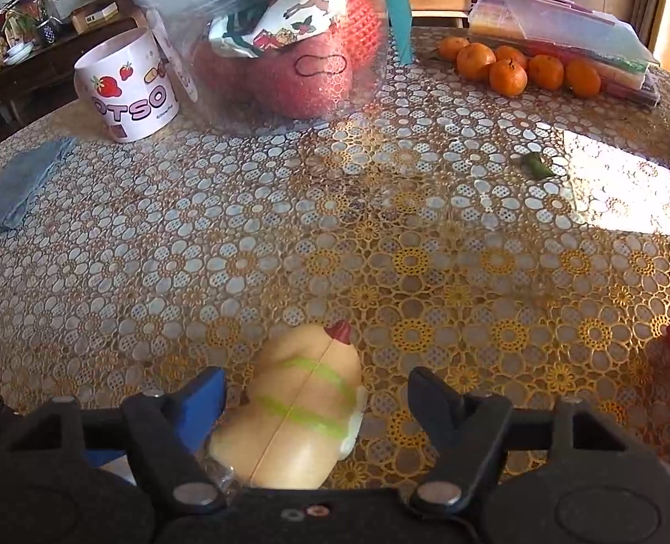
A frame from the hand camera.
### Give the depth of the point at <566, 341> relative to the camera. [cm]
Roughly 18.3 centimetres from the viewpoint.

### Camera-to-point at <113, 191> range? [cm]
About 31.1 centimetres from the camera.

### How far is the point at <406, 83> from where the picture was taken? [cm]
I'd estimate 34.4 centimetres.

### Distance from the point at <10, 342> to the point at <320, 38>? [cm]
Approximately 32.0 centimetres.

